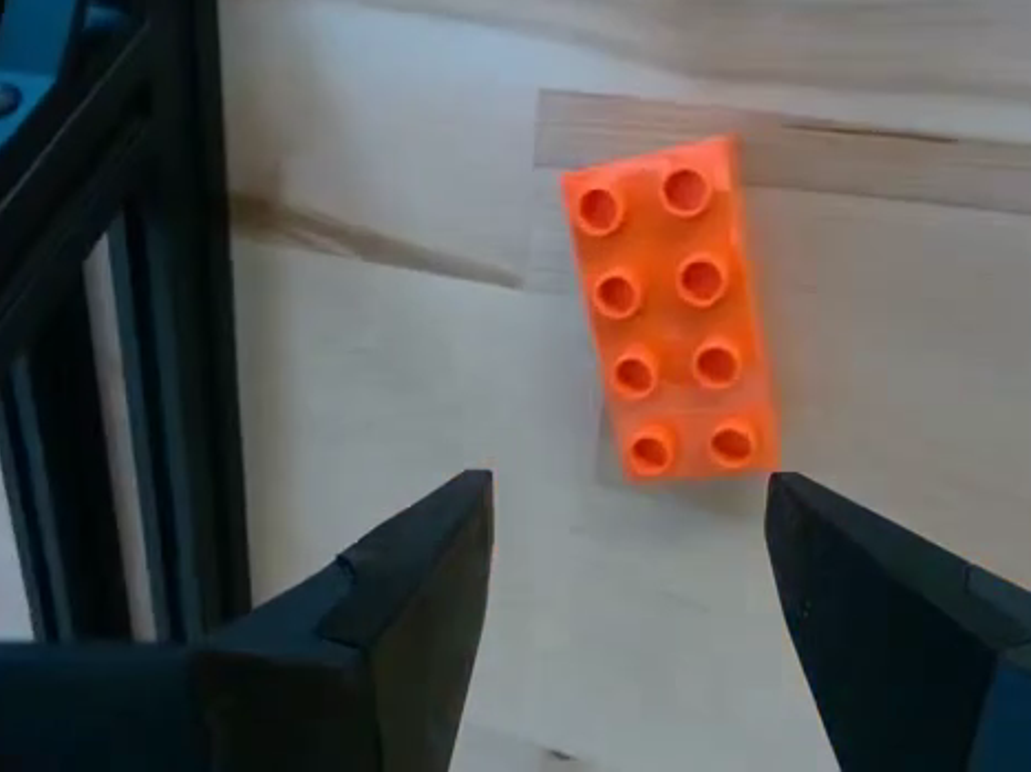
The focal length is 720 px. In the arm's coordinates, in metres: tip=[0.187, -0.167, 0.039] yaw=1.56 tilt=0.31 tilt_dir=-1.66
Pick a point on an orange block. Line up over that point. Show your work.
Orange block: pixel (670, 309)
Where the gripper would land: (682, 423)
Gap right in the image ≈ -0.003 m
Gap up in the image ≈ 0.023 m
Image right, in the arm's axes = (cos(yaw), sin(yaw)) = (cos(1.56), sin(1.56)) = (0.011, 1.000)
Image up, in the arm's axes = (-sin(yaw), cos(yaw)) = (-1.000, 0.011)
Move = gap right × image right + gap up × image up = -0.003 × (0.011, 1.000) + 0.023 × (-1.000, 0.011) = (-0.023, -0.003) m
New position = tip + move = (0.187, -0.167) + (-0.023, -0.003) = (0.164, -0.170) m
Length of the move = √((-0.023)² + (-0.003)²) = 0.023 m
Already lined up (within 0.02 m)? 0.023 ≥ 0.02, so no
